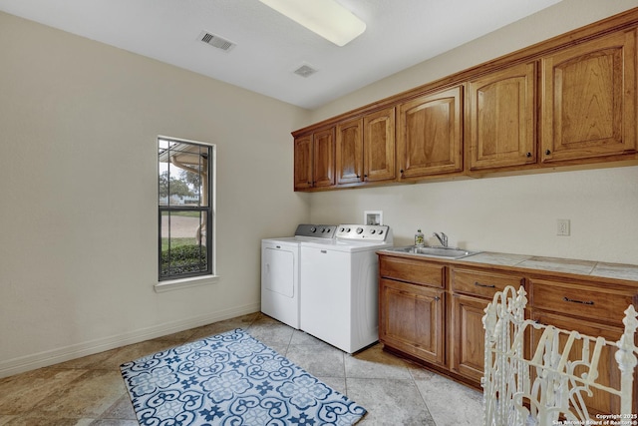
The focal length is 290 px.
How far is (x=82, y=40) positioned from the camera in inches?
98.0

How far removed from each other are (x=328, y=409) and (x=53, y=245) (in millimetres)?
2479

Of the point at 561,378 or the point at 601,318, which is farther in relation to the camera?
the point at 601,318

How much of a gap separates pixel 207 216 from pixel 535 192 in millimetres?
3092

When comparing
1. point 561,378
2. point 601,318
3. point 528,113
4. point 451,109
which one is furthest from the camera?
point 451,109

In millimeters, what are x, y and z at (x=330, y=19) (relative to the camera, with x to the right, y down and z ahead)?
(87, -1468, 2211)

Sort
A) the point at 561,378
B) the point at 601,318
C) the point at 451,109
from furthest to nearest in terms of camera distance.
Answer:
the point at 451,109, the point at 601,318, the point at 561,378

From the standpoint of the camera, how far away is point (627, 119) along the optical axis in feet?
5.39

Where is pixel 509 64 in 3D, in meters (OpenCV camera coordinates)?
(1.35, -1.05, 2.06)

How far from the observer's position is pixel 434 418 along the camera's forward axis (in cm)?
176

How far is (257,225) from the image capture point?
361 cm

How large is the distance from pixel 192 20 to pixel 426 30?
6.10 feet

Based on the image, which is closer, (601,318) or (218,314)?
(601,318)

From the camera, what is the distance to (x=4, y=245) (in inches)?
86.2

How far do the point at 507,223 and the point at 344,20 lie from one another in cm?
205

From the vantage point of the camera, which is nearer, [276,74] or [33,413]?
[33,413]

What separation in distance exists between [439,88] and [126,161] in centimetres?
286

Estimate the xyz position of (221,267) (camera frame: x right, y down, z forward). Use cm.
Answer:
(-110, 62, 330)

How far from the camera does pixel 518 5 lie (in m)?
2.11

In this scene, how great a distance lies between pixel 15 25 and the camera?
2225 millimetres

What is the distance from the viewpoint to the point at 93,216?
8.32ft

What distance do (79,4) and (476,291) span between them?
3488 mm

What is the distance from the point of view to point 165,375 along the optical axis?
2215 mm
